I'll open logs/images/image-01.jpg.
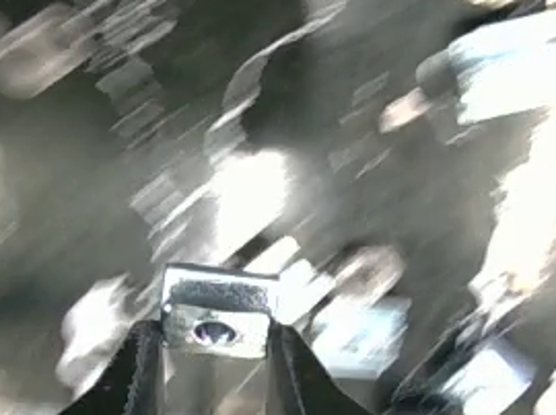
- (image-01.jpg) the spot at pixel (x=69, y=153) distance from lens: 0.18m
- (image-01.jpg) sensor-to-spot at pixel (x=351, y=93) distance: 0.18m
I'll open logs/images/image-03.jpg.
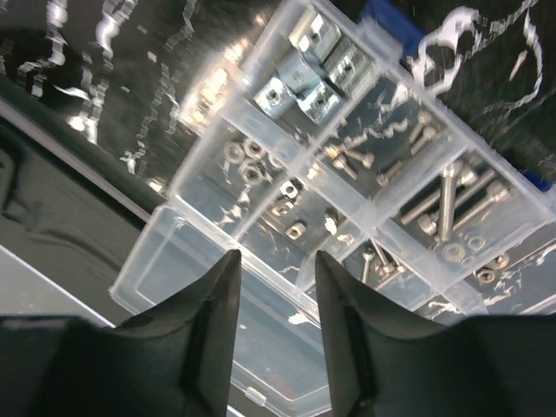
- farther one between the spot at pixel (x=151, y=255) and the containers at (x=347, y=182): the spot at pixel (x=151, y=255)
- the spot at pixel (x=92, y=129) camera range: 0.24m
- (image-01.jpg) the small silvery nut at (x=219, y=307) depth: 0.14m
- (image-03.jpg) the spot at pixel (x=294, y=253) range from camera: 0.24m
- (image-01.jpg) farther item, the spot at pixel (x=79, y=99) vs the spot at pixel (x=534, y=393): the spot at pixel (x=534, y=393)
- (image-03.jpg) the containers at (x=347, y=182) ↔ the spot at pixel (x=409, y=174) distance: 0.04m
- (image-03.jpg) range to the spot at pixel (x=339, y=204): 0.20m
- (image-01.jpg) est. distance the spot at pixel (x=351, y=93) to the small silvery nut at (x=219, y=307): 0.06m
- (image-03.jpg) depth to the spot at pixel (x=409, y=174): 0.19m
